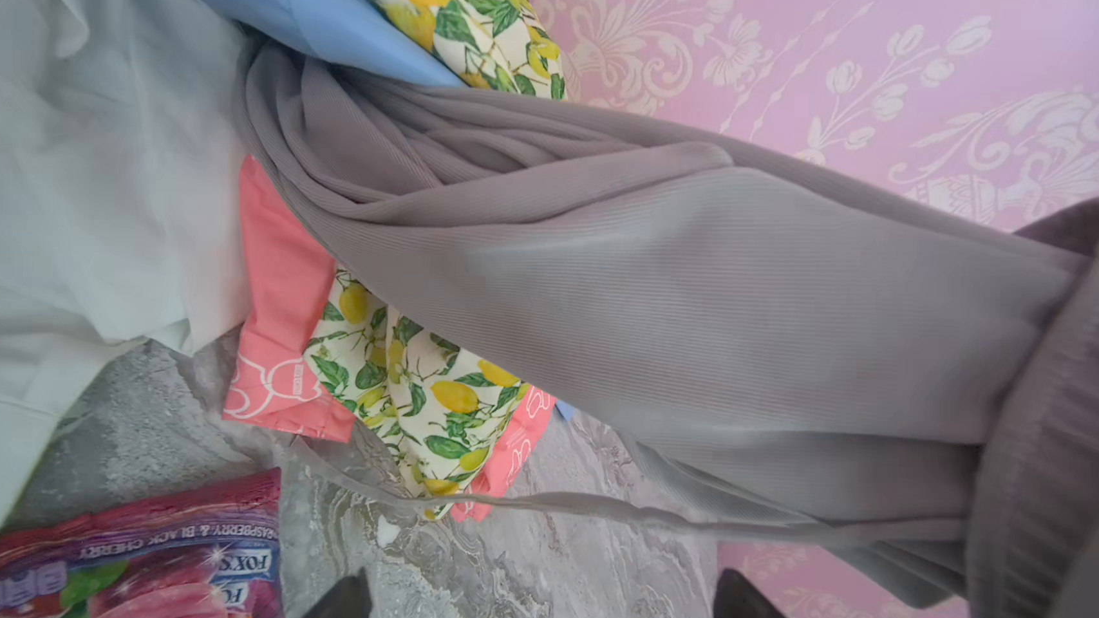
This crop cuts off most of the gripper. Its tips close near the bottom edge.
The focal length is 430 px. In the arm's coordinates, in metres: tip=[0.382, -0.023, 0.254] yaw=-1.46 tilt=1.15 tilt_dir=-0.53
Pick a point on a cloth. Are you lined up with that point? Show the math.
Cloth: pixel (85, 253)
Spot straight below the gripper: (192, 559)
Offset right in the image ≈ -0.072 m
Offset up in the image ≈ 0.109 m
Image right, in the arm's axes = (cos(yaw), sin(yaw)) = (cos(-1.46), sin(-1.46)) = (0.111, -0.994)
Image up, in the arm's axes = (-sin(yaw), cos(yaw)) = (0.994, 0.111)
Move = offset right * image right + offset up * image up = -0.072 * (0.111, -0.994) + 0.109 * (0.994, 0.111) = (0.100, 0.084) m
Goal = tip + move = (0.382, -0.023) + (0.100, 0.084) = (0.482, 0.061) m
Distance to move = sqrt(0.100^2 + 0.084^2) = 0.131 m
Lined up (within 0.02 m)? 0.131 >= 0.02, so no
